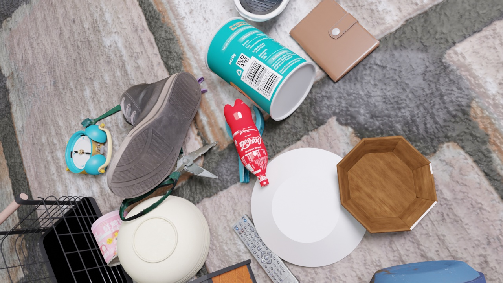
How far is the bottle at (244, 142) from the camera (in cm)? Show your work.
Edge pixels: (235, 101), (249, 181)
Real size across the line of sight ~ 12.4 cm
Size in pixels = sqrt((249 - 235)**2 + (181 - 101)**2) = 81 px
Focal length ~ 360 px
Depth = focal length * real size / size in pixels = 360 * 12.4 / 81 = 55.1 cm
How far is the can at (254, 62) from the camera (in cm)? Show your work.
Edge pixels: (216, 31), (304, 100)
Real size across the line of sight ~ 17.2 cm
Size in pixels = sqrt((304 - 216)**2 + (100 - 31)**2) = 112 px
Depth = focal length * real size / size in pixels = 360 * 17.2 / 112 = 55.3 cm
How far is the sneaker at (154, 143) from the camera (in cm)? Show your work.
Edge pixels: (166, 78), (143, 194)
Real size across the line of sight ~ 19.5 cm
Size in pixels = sqrt((166 - 143)**2 + (194 - 78)**2) = 118 px
Depth = focal length * real size / size in pixels = 360 * 19.5 / 118 = 59.5 cm
